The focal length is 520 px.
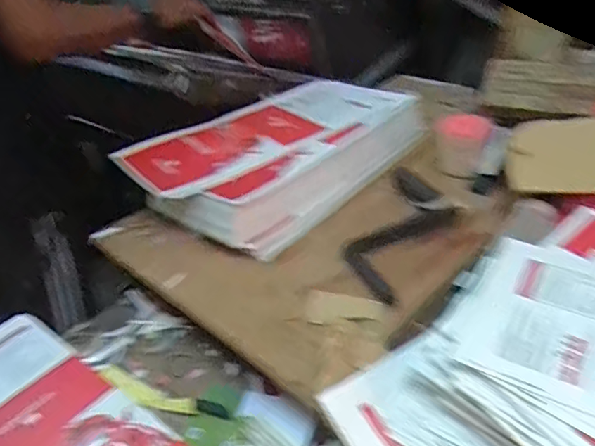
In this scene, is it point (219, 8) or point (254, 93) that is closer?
point (254, 93)

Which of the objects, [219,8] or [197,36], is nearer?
[197,36]

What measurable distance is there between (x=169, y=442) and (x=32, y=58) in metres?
0.674

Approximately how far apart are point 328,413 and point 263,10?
1240 millimetres

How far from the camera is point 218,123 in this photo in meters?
0.833

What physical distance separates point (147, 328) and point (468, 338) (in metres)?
0.389

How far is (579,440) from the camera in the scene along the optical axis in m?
0.360

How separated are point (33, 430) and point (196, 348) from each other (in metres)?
0.179

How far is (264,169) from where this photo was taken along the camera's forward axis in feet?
2.211

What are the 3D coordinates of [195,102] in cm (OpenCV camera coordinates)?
(-17.3, -20.5, 88.1)

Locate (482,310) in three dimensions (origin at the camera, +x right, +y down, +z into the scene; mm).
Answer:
(160, 76, 447)

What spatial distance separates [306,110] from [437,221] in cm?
30.3

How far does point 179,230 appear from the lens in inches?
25.68

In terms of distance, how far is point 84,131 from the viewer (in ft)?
3.581

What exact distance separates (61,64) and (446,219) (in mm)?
711

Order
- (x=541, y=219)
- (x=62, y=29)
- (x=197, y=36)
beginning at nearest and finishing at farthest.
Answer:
(x=541, y=219), (x=62, y=29), (x=197, y=36)

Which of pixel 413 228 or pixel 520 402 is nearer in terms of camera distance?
pixel 520 402

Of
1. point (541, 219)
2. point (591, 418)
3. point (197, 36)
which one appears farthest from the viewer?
point (197, 36)

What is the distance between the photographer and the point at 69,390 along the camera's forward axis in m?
0.527

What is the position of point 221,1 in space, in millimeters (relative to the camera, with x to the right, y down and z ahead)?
(-202, -591, 1384)

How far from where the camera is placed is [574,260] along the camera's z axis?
0.483 meters

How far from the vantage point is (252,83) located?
92.2 cm

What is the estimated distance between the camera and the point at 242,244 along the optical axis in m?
0.615
